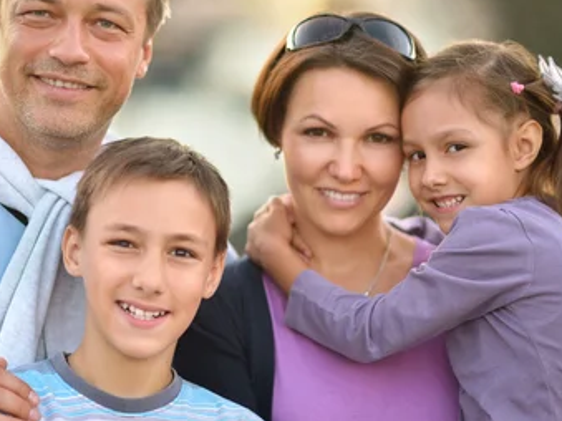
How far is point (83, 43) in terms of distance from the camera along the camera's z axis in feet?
9.99

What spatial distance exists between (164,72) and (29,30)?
20316 mm

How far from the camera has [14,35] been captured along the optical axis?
10.1ft

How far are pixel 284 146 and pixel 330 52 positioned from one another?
27 centimetres

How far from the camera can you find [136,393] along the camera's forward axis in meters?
2.64

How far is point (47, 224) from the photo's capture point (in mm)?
2898

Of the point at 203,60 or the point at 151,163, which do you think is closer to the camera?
the point at 151,163

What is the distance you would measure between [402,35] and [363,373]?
2.88 feet

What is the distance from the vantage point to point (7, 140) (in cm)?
310

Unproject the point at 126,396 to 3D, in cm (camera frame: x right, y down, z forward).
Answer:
(-33, 40, 262)

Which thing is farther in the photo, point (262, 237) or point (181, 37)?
point (181, 37)

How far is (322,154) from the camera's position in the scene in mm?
3025

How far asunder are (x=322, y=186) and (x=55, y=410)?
904mm

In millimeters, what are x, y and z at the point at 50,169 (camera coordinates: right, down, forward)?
(-589, -104, 3109)

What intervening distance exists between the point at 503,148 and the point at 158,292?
99cm

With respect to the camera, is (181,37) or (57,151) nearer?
(57,151)

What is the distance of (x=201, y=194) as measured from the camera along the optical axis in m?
2.75

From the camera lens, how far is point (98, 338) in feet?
8.66

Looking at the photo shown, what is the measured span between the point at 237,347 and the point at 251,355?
0.12 feet

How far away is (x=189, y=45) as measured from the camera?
25826 mm

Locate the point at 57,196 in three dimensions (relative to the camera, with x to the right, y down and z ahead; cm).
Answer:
(-55, -3, 297)
